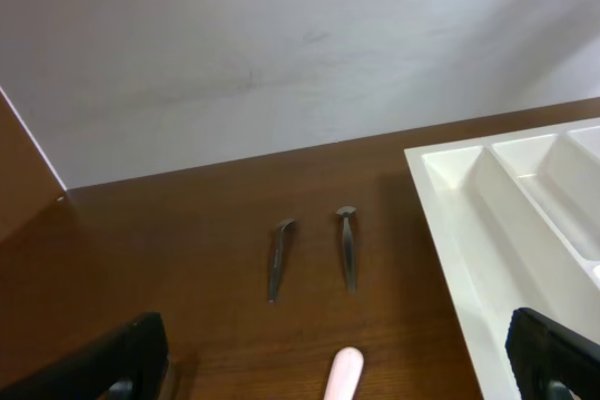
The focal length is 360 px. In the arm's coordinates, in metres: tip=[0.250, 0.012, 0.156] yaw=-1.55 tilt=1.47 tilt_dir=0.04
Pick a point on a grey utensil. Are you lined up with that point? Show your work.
Grey utensil: at (346, 211)
Where the gripper would land if lowered straight down: below the picture
Offset right in the picture ≈ -0.020 m
Offset up in the picture ≈ 0.298 m
Picture right, in the arm's axes = (cos(yaw), sin(yaw)) = (cos(-1.55), sin(-1.55)) = (0.021, -1.000)
Picture up, in the arm's axes = (-sin(yaw), cos(yaw)) = (1.000, 0.021)
Move = offset right · picture right + offset up · picture up = -0.020 · (0.021, -1.000) + 0.298 · (1.000, 0.021) = (0.298, 0.026) m
Goal = tip + move = (0.250, 0.012) + (0.298, 0.026) = (0.548, 0.038) m
Length of the move = √(0.298² + 0.026²) = 0.299 m
Lined up (within 0.02 m)? 0.299 ≥ 0.02, so no
